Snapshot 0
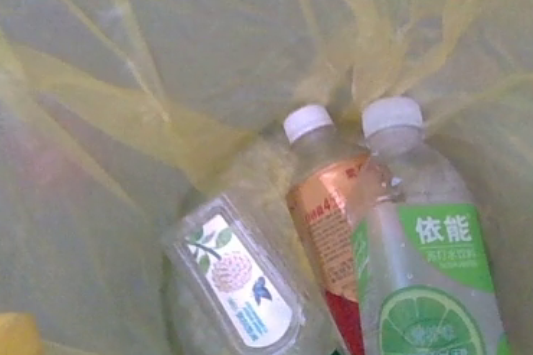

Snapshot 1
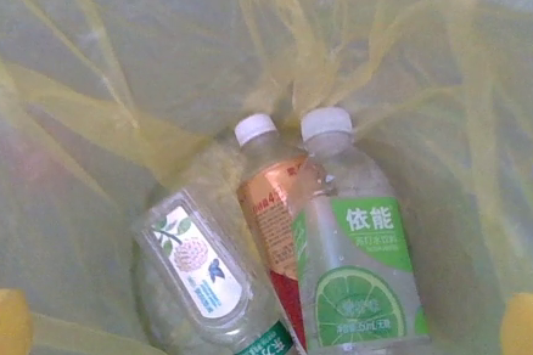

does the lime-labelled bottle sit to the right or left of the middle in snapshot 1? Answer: right
